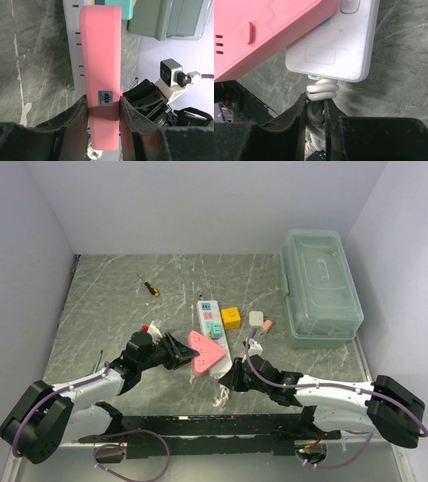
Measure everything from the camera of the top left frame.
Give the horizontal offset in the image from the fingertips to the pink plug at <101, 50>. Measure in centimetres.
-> 0.2 centimetres to the left
